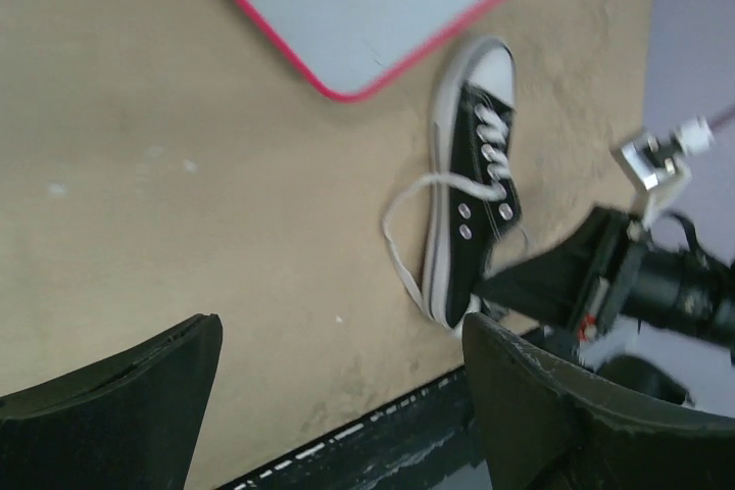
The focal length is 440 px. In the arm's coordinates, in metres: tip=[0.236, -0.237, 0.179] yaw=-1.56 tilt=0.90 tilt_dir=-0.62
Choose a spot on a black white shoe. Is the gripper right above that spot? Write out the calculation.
Black white shoe: at (475, 199)
Spot straight below the gripper: (195, 257)
Offset right in the picture ≈ 0.214 m
Offset up in the picture ≈ 0.035 m
Picture right, in the arm's axes = (cos(yaw), sin(yaw)) = (cos(-1.56), sin(-1.56)) = (0.011, -1.000)
Picture up, in the arm's axes = (-sin(yaw), cos(yaw)) = (1.000, 0.011)
Move = offset right · picture right + offset up · picture up = 0.214 · (0.011, -1.000) + 0.035 · (1.000, 0.011) = (0.037, -0.214) m
New position = tip + move = (0.236, -0.237) + (0.037, -0.214) = (0.273, -0.451) m
Distance to move = √(0.037² + (-0.214)²) = 0.217 m
Lined up (within 0.02 m)? 0.217 ≥ 0.02, so no
